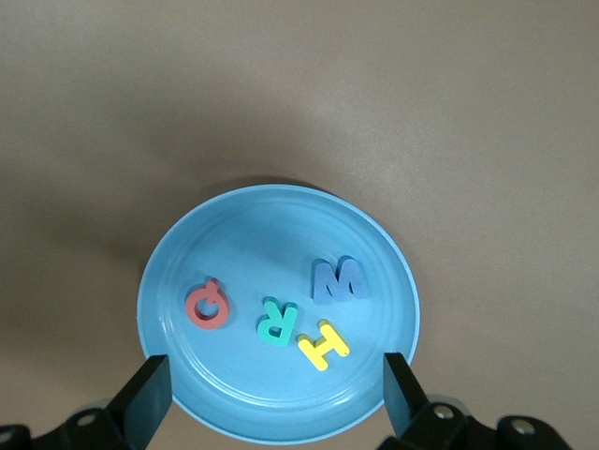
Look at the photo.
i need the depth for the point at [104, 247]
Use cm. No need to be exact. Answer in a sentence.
It's about 26cm away.
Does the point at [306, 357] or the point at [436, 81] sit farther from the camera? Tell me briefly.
Probably the point at [306, 357].
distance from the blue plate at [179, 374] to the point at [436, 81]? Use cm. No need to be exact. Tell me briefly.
Somewhere around 27cm.
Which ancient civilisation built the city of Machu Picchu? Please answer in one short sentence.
Machu Picchu was built by the Inca civilisation.
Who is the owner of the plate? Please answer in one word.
Unknown
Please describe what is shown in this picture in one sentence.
Four colourful letter-shaped pieces rest on a round blue plate on a plain beige-grey surface, with two dark gripper fingers visible at the lower edge.
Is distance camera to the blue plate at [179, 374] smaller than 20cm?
No.
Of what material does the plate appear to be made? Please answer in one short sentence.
The plate appears to be made of plastic.
